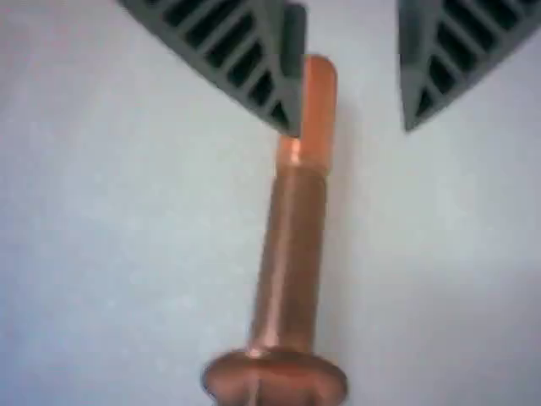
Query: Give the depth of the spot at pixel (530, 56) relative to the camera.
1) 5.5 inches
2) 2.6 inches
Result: 1
